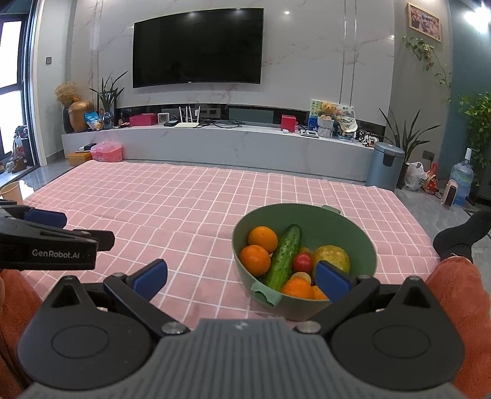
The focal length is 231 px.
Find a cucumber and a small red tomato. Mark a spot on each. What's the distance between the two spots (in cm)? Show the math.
Cucumber: pixel (283, 256), depth ≈ 30.5 cm
Small red tomato: pixel (302, 263), depth ≈ 29.3 cm
Offset in the image plane ≈ 2.5 cm
Depth offset = 30.5 - 29.3 = 1.2 cm
Straight-line distance = √(offset in the image plane² + depth offset²) = √(2.5² + 1.2²) = 2.8 cm
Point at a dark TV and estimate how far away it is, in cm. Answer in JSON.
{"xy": [198, 47], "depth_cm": 157.7}
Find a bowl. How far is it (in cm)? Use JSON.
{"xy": [347, 223], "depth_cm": 32.8}
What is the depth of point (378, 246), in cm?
39.3
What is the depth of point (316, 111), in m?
1.773
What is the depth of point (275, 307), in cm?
21.9
